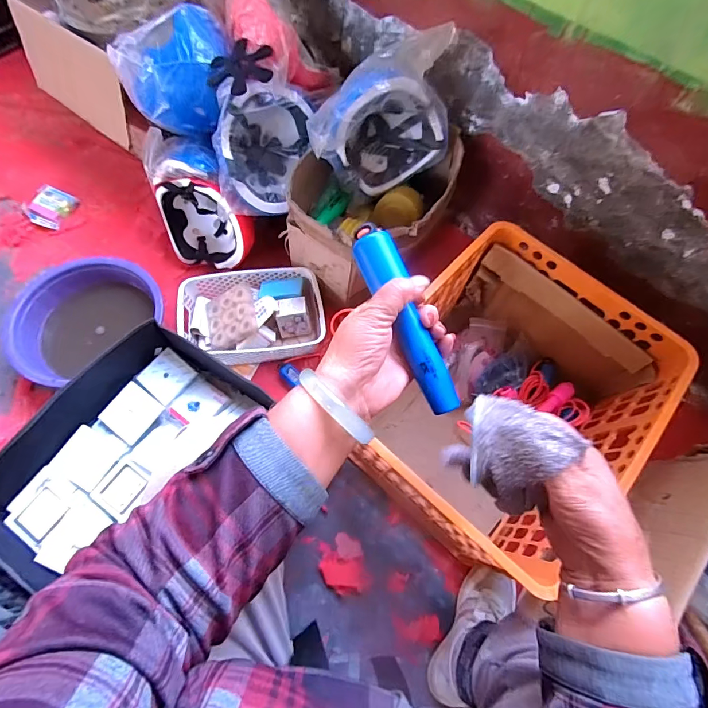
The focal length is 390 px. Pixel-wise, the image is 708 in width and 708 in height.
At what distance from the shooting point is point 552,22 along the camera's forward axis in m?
0.605

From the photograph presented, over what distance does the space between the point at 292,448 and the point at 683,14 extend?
74.2 centimetres

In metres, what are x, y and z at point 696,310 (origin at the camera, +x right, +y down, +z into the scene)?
(0.717, -0.091, 0.821)

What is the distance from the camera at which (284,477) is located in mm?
272

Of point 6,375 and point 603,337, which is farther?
point 6,375

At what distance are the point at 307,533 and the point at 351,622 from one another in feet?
0.554

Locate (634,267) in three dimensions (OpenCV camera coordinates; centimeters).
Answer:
(58.7, -18.1, 82.1)

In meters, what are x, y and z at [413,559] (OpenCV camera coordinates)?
(0.115, 0.393, 0.753)

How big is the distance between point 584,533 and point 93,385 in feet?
2.485

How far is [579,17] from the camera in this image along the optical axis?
1.912ft

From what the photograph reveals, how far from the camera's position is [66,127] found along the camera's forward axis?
112.6 cm

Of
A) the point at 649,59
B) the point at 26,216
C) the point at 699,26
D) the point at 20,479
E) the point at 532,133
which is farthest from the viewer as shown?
the point at 26,216

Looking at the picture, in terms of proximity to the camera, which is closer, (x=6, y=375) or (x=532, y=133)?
(x=532, y=133)

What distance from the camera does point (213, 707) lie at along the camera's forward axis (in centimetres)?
21.3

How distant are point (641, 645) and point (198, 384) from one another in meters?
0.726

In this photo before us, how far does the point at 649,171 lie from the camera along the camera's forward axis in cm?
67.2

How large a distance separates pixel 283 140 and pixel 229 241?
0.265m

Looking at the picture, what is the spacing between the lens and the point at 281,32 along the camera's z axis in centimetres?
69.5

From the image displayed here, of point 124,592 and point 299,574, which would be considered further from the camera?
point 299,574

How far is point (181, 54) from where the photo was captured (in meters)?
0.710

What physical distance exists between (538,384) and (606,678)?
2.049 feet

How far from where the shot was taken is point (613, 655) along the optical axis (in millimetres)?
249

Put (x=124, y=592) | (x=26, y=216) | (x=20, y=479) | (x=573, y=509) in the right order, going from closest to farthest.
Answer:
(x=124, y=592) < (x=573, y=509) < (x=20, y=479) < (x=26, y=216)
